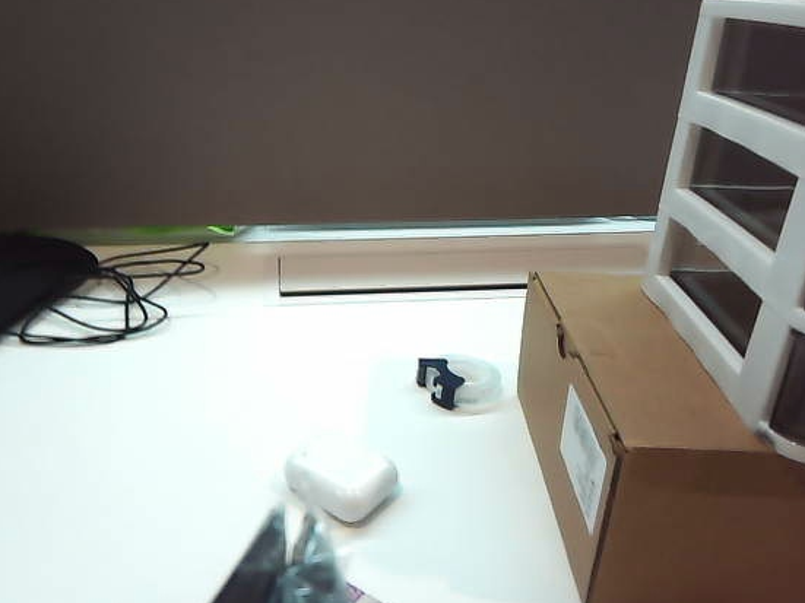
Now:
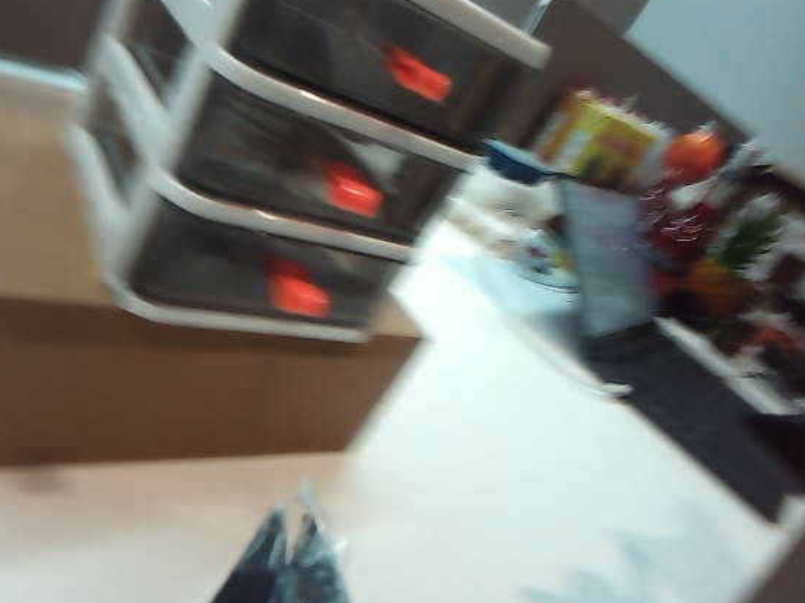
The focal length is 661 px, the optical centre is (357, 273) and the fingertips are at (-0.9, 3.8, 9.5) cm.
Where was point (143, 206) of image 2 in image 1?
[781, 345]
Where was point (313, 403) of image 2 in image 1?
out of view
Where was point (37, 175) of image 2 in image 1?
[638, 328]
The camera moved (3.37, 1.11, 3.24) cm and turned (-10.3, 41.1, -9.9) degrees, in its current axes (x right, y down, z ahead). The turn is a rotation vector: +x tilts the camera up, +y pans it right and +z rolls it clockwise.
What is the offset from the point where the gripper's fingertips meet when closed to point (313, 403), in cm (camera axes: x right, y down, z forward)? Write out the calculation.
Same point in image 1: out of view, so can't triangulate
Depth by eye ≈ 35.7 cm
Right of the camera = (x - centre x) * depth / focal length = (313 - 357) * 35.7 / 661 = -2.4 cm
Down from the camera = (y - centre y) * depth / focal length = (403 - 273) * 35.7 / 661 = 7.0 cm
Offset = (right, down, depth) - fingertips = (-2.4, 7.0, 35.7) - (-0.9, 3.8, 9.5) = (-1.5, 3.2, 26.2) cm
Would closing now pinch that exact spot? no
